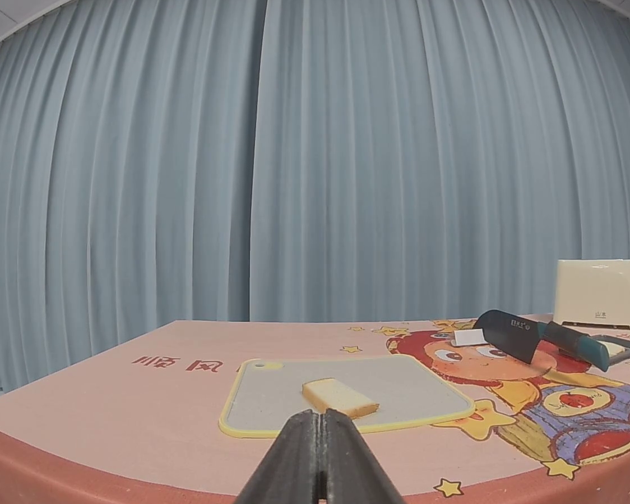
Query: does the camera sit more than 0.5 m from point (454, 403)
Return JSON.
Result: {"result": false}
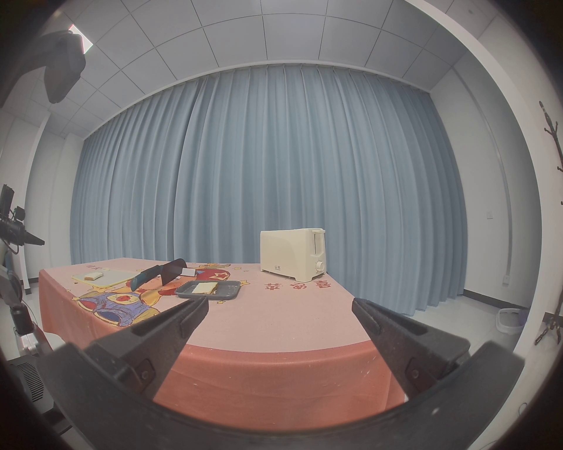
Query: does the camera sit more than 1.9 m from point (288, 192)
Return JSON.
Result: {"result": false}
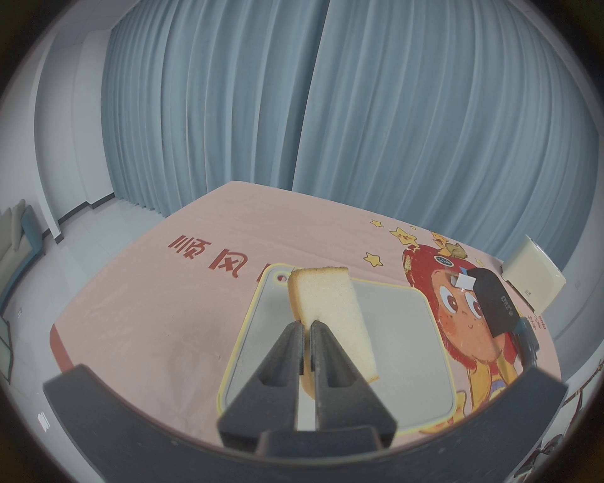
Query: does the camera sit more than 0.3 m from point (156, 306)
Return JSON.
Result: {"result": false}
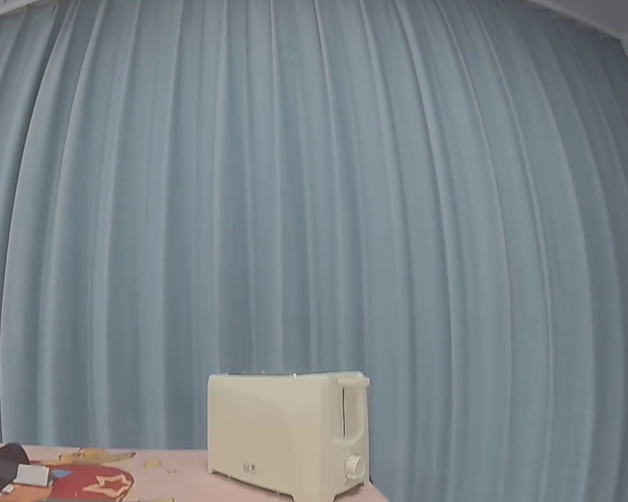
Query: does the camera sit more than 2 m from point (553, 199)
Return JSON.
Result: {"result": false}
